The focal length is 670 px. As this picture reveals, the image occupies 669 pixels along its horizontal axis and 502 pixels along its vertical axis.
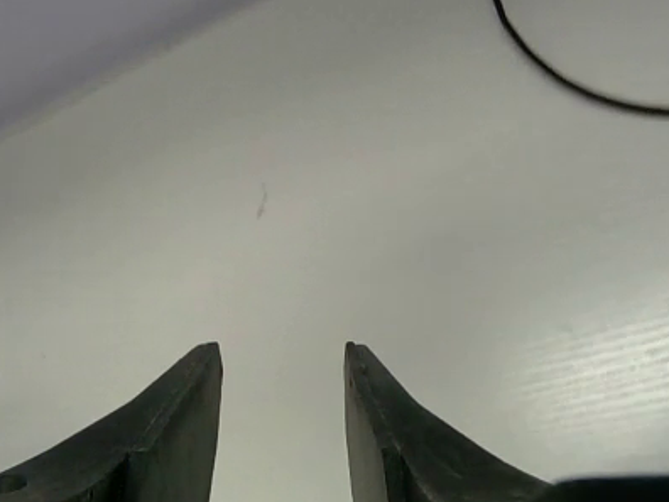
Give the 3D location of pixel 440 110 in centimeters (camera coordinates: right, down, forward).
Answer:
(6.6, -8.8, 42.9)

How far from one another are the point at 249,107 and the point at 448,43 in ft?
0.498

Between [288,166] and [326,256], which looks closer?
[326,256]

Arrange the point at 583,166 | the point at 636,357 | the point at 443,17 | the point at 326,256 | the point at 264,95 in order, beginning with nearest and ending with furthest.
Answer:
1. the point at 636,357
2. the point at 583,166
3. the point at 326,256
4. the point at 443,17
5. the point at 264,95

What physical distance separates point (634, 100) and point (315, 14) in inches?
9.60

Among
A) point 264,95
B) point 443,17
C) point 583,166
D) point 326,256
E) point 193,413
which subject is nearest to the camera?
point 193,413

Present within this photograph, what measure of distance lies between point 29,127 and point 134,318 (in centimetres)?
26.0

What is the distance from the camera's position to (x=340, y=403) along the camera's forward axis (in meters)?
0.381

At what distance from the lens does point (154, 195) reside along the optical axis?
1.667 ft

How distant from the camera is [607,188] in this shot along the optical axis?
0.365m

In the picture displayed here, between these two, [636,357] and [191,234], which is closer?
[636,357]

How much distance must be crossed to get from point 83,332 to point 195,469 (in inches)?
15.92

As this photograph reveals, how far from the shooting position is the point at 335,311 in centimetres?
40.5

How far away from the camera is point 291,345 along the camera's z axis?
40.9 centimetres

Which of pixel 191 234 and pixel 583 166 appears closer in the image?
pixel 583 166

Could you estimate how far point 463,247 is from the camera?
0.387 metres

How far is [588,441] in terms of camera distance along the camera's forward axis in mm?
321

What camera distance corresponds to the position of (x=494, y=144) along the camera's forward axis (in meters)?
0.404

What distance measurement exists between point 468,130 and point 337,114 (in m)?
0.097

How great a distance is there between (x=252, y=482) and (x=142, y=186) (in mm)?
250

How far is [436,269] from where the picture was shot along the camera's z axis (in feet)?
1.273

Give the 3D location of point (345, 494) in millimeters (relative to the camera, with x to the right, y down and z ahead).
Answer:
(6, 133, 359)

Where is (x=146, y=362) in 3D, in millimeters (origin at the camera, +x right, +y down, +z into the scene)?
(-129, 77, 451)
